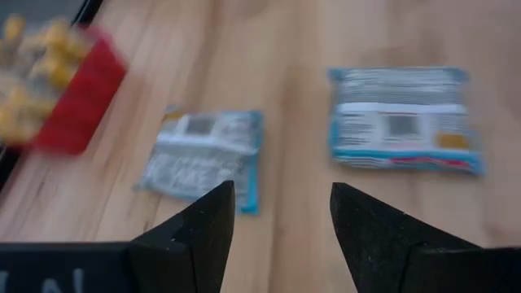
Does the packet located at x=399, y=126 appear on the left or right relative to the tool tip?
right
